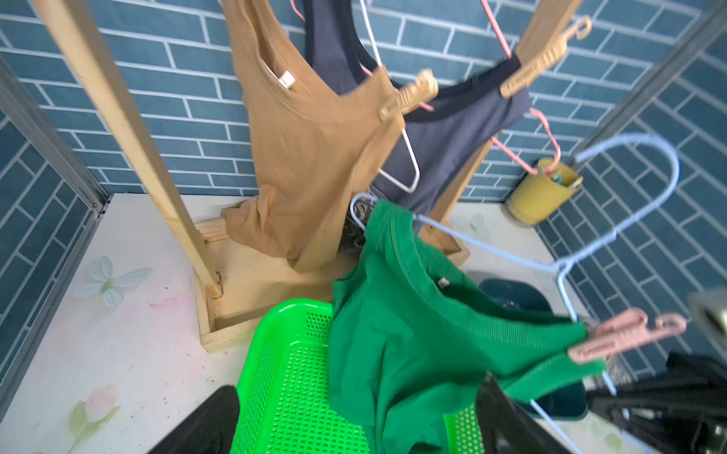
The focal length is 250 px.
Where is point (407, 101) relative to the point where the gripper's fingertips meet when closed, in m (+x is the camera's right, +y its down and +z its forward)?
(0.048, -0.173, 0.139)

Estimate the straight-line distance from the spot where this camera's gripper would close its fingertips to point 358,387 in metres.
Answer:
0.34

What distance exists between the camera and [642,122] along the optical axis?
1.931 ft

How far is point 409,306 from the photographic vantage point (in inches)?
12.27

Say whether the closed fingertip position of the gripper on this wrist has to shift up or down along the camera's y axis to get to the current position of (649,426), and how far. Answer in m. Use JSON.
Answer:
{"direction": "down", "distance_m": 0.084}

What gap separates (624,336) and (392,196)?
11.65 inches

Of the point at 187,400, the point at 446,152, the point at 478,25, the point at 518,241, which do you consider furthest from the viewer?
the point at 518,241

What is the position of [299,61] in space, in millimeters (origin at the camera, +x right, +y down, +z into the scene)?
(-59, -180, 269)

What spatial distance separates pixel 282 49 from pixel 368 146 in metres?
0.13

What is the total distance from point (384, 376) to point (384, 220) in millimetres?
222

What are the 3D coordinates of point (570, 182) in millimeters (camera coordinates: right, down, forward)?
(584, -155, 691)

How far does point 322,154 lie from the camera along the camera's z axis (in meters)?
0.33

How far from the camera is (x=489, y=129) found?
296 millimetres

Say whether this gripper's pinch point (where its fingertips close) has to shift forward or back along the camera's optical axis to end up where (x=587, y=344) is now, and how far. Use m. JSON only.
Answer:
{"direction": "forward", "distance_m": 0.116}

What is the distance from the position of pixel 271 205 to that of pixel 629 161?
0.84 metres

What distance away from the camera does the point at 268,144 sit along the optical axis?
15.19 inches

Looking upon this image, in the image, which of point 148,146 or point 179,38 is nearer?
point 148,146

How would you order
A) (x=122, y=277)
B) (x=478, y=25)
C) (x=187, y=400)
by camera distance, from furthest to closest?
(x=122, y=277) > (x=478, y=25) > (x=187, y=400)

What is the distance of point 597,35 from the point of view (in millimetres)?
486

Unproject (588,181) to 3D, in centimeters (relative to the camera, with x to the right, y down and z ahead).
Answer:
(63.5, -15.8, 69.1)

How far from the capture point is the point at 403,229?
0.924ft

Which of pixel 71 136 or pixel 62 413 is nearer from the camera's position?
pixel 62 413

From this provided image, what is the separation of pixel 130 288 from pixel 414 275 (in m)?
0.53

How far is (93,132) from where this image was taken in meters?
0.50

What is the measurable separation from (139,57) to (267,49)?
0.30 m

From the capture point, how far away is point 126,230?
54.2 centimetres

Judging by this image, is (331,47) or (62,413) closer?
(331,47)
